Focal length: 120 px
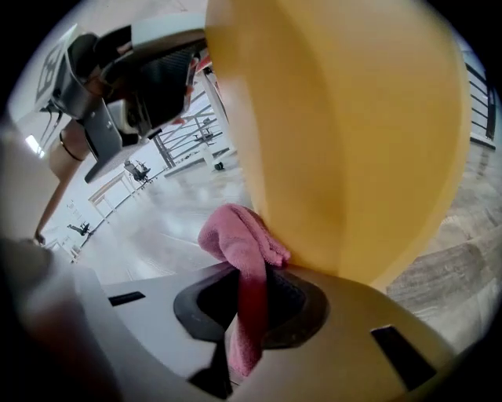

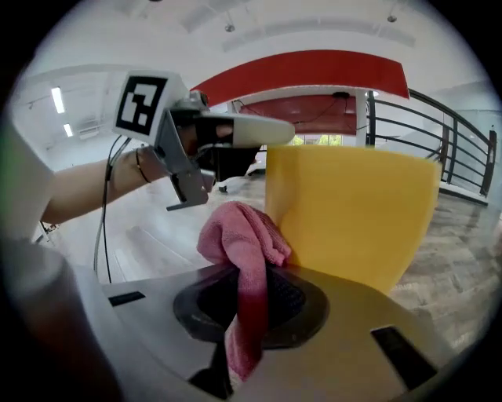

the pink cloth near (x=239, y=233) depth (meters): 0.10
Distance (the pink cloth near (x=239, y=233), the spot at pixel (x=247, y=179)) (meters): 1.06
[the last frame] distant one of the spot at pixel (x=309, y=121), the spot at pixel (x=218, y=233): spot at pixel (x=309, y=121)
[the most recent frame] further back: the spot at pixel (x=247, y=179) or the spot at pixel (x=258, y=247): spot at pixel (x=247, y=179)
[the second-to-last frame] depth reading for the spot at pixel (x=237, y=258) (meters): 0.09
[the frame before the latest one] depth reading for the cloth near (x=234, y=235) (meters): 0.10
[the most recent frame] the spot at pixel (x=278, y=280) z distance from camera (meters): 0.08
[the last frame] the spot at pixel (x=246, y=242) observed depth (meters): 0.09
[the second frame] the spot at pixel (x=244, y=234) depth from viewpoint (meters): 0.10
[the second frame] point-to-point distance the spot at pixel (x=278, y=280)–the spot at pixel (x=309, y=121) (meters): 1.13
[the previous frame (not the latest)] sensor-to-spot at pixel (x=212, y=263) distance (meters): 0.23
